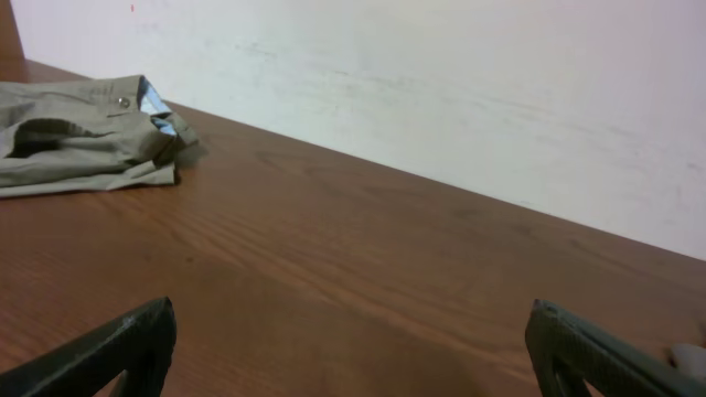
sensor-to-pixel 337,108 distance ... 630 mm
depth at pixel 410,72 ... 564 mm
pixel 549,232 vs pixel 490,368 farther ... Pixel 549,232
